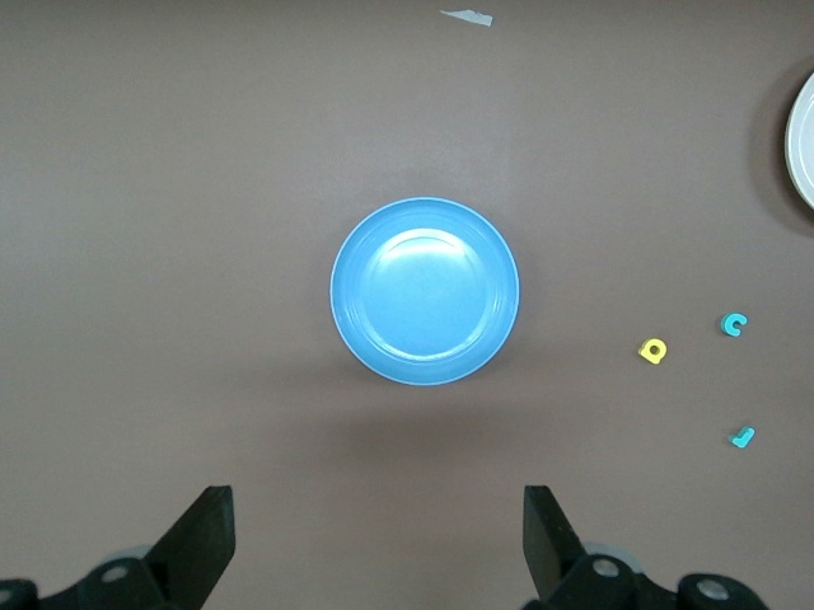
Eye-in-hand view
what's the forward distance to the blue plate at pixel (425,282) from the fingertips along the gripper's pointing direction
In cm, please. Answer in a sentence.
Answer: Projected onto the approach axis, the distance from the fingertips to the blue plate at pixel (425,282) comes to 37.6cm.
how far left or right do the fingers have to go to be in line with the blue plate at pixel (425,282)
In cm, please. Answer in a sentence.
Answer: The side offset from the fingertips to the blue plate at pixel (425,282) works out to 2.5cm right.
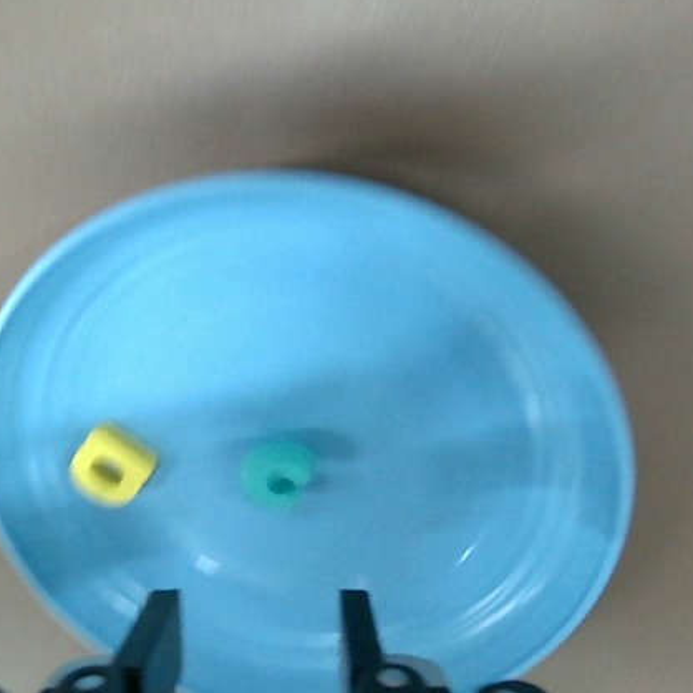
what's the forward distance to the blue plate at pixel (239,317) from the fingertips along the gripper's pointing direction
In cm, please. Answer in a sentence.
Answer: Projected onto the approach axis, the distance from the fingertips to the blue plate at pixel (239,317) comes to 3.2cm.
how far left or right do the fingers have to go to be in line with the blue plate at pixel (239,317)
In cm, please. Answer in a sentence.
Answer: The side offset from the fingertips to the blue plate at pixel (239,317) works out to 0.7cm left.
